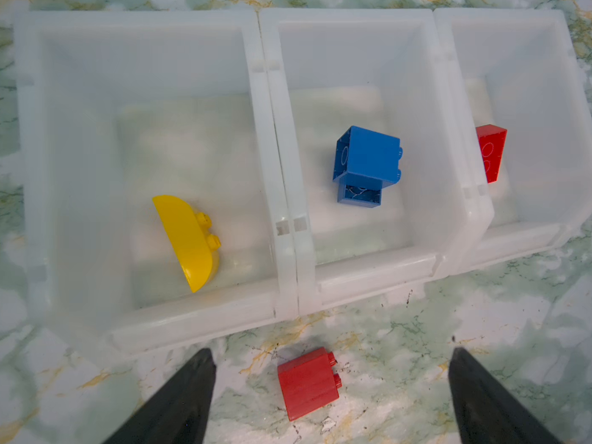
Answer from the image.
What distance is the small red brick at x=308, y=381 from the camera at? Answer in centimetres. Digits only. 21.7
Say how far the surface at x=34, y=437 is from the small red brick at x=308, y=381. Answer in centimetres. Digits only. 17.7
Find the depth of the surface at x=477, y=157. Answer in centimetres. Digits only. 17.2
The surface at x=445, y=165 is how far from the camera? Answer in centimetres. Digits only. 17.9
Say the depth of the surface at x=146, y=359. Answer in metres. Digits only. 0.224
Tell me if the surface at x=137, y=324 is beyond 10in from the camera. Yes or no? no
